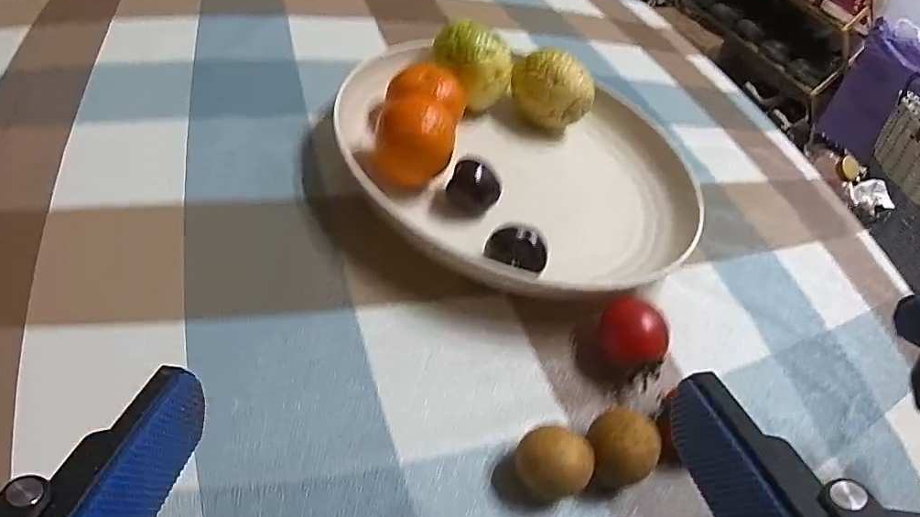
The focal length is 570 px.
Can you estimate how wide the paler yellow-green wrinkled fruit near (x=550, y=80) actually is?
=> about 0.054 metres
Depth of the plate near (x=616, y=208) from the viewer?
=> about 0.340 metres
